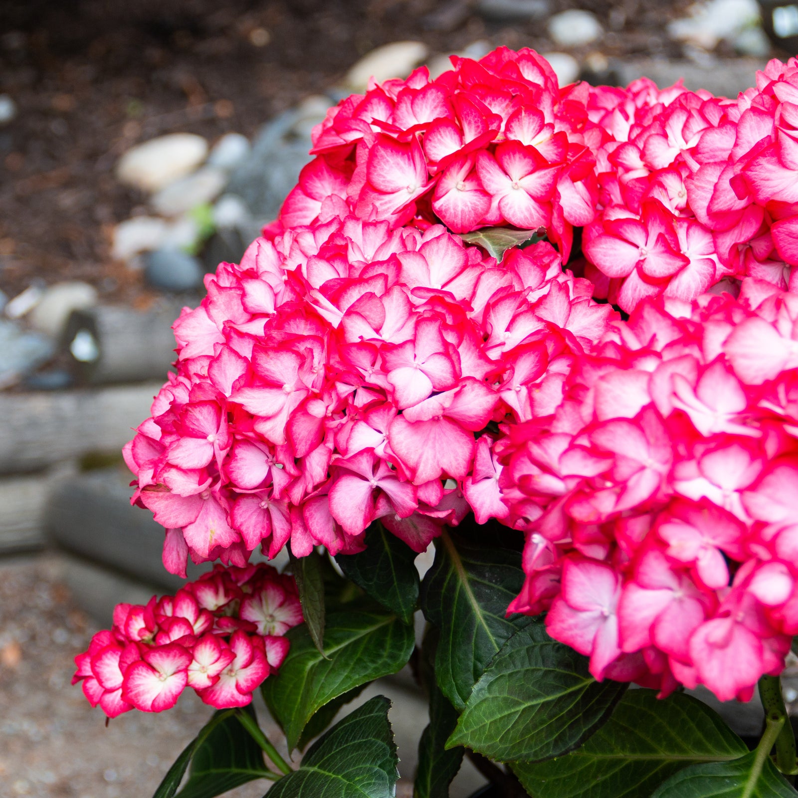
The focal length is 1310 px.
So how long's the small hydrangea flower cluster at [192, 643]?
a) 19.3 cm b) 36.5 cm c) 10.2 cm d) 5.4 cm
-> c
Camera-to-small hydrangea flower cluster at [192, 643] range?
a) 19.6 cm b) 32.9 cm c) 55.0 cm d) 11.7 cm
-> c
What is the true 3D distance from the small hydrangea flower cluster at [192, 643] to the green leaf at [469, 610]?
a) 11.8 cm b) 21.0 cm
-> a
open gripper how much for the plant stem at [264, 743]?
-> 0.5 cm
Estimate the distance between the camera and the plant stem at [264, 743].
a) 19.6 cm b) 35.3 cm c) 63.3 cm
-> c
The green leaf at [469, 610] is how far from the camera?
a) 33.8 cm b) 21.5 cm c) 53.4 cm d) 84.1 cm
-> c
